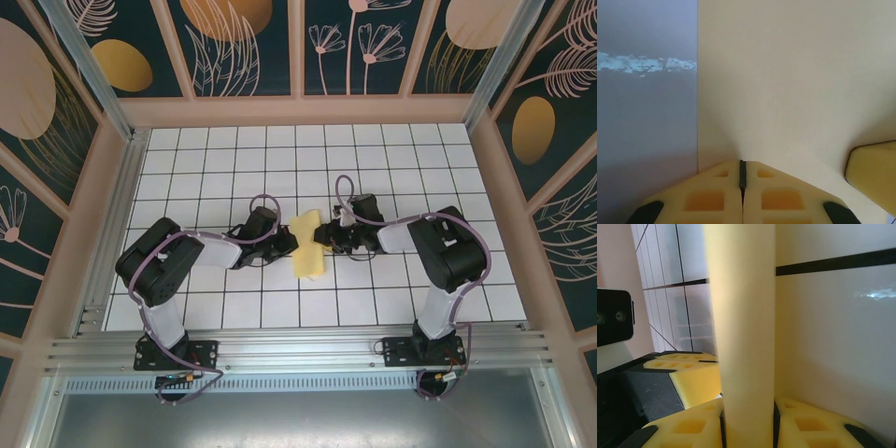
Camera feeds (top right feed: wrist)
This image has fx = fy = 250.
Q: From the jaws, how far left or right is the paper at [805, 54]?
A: Right by 2.5 centimeters.
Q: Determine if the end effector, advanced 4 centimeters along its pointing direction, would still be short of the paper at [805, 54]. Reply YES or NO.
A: NO.
